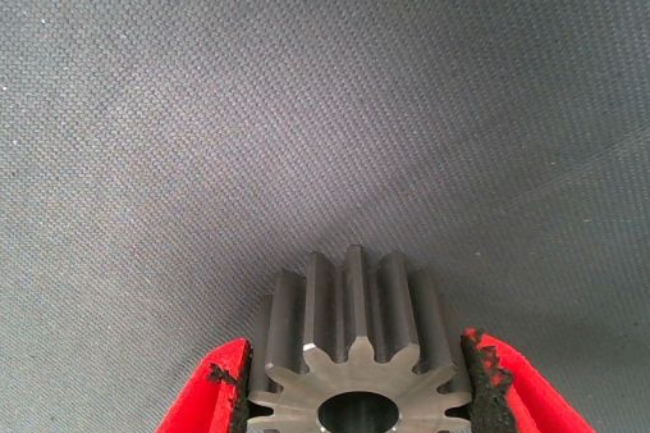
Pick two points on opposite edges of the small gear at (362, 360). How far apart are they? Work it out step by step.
True size ≈ 3.7 cm
Opposite edges: (254, 347), (466, 373)
Apparent size = sqrt((466 - 254)^2 + (373 - 347)^2) = 214 px
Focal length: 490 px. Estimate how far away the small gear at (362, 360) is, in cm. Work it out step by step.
Distance from the camera = focal length * true size / apparent size = 490 * 3.7 / 214 = 8.5 cm
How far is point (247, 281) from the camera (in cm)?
10.5
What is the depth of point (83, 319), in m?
0.110
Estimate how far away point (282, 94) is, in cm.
8.2
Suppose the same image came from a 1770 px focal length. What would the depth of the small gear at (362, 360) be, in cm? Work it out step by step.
Distance from the camera = focal length * true size / apparent size = 1770 * 3.7 / 214 = 30.6 cm
